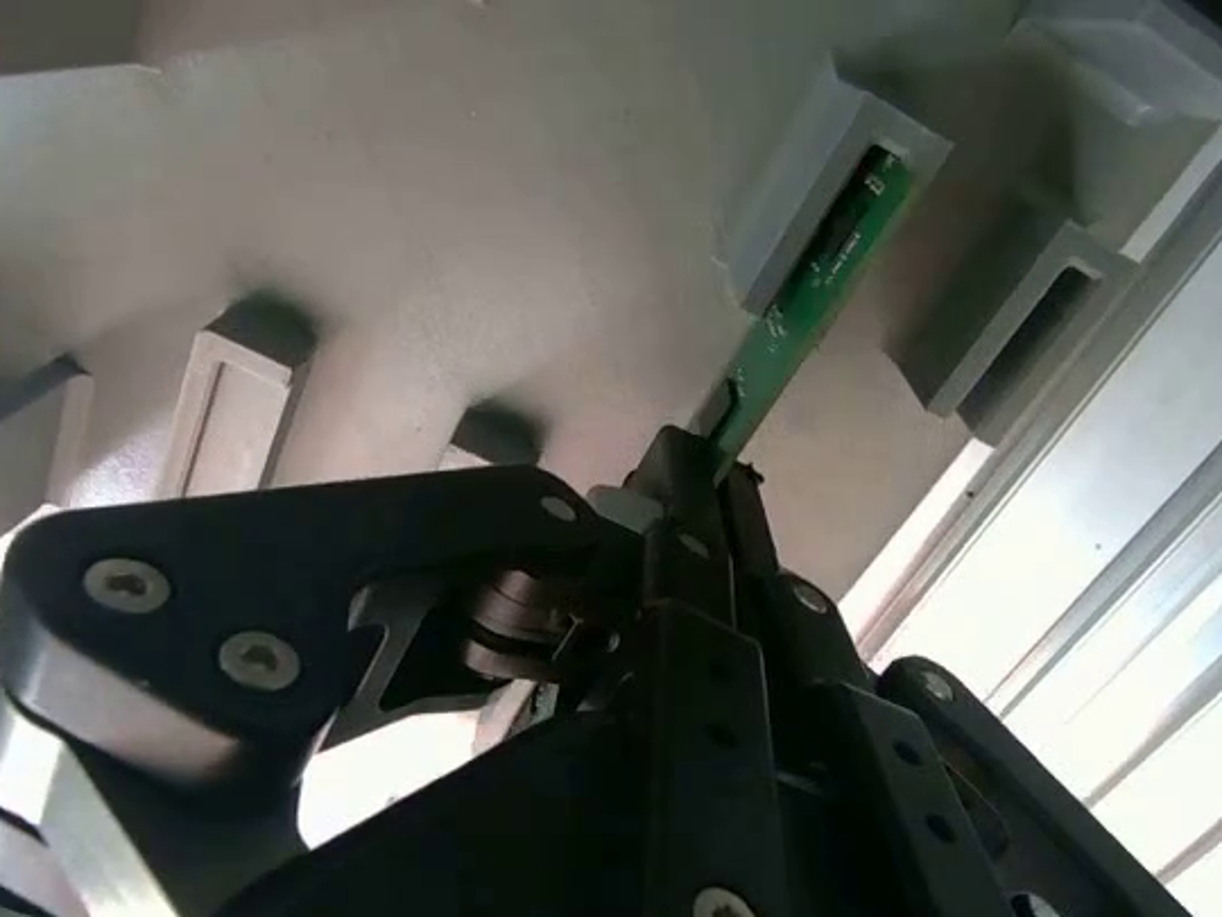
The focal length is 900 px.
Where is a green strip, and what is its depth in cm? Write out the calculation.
Position in the image: (806, 306)
Edge pixels: (715, 442), (900, 162)
Size in pixels = sqrt((900 - 715)**2 + (442 - 162)**2) = 336 px
Actual size ~ 5.3 cm
Depth = focal length * actual size / size in pixels = 900 * 5.3 / 336 = 14.2 cm
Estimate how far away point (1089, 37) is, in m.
0.124
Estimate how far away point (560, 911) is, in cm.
6.8
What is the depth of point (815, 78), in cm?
14.3
